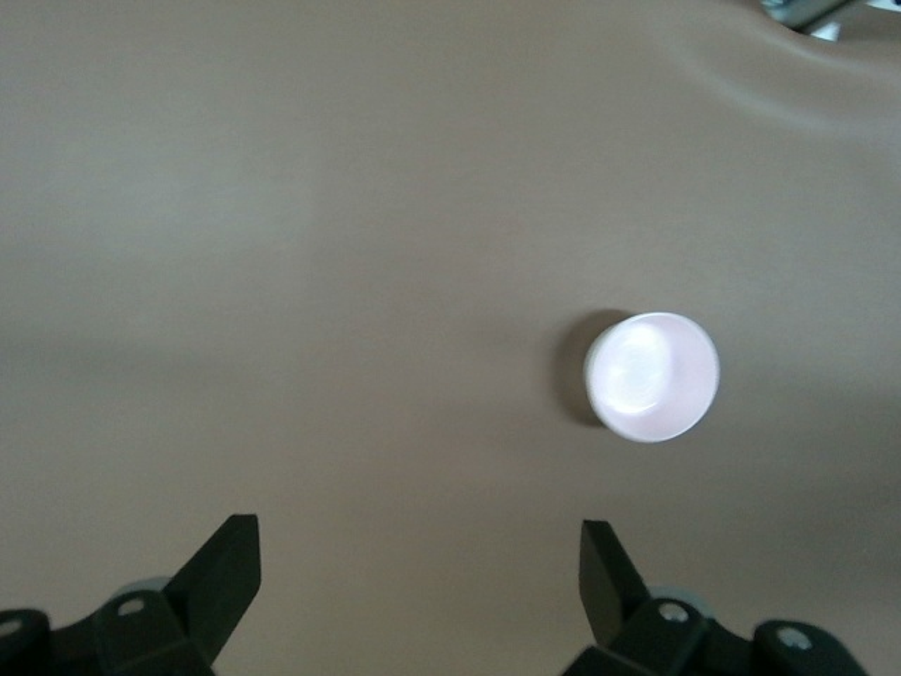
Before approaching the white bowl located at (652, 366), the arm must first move 20 centimeters right and 1 centimeter up.
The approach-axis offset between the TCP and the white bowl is 36 centimeters.
